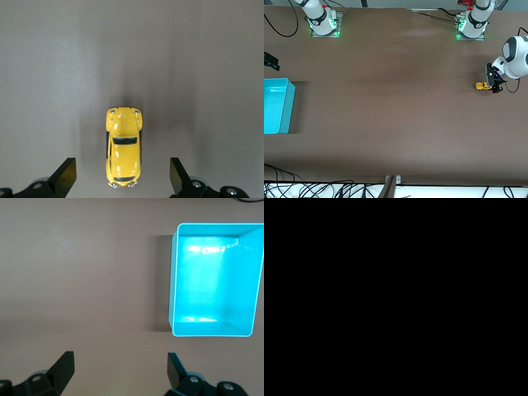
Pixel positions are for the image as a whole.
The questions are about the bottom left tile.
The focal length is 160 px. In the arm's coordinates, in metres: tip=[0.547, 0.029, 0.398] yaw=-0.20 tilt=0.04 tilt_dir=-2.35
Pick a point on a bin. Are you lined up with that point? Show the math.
Bin: pixel (174, 280)
Where the gripper would land: (131, 297)
Error right in the picture ≈ 0.127 m
Error up in the picture ≈ 0.062 m
Picture right, in the arm's axes = (cos(yaw), sin(yaw)) = (cos(-0.20), sin(-0.20)) = (0.980, -0.199)
Picture up, in the arm's axes = (-sin(yaw), cos(yaw)) = (0.199, 0.980)
Move = error right × picture right + error up × picture up = 0.127 × (0.980, -0.199) + 0.062 × (0.199, 0.980) = (0.137, 0.035) m
Target = tip + move = (0.547, 0.029) + (0.137, 0.035) = (0.684, 0.064) m
Length of the move = √(0.137² + 0.035²) = 0.141 m
Lined up (within 0.02 m)? 0.141 ≥ 0.02, so no
